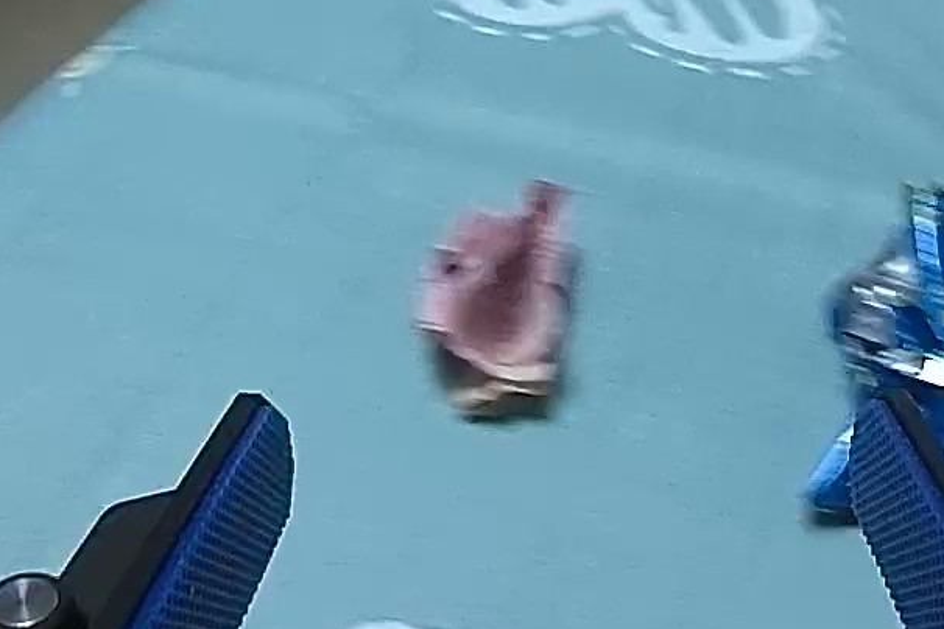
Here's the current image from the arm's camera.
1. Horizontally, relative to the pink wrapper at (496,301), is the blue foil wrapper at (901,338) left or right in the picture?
right
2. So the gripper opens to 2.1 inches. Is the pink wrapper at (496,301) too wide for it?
no
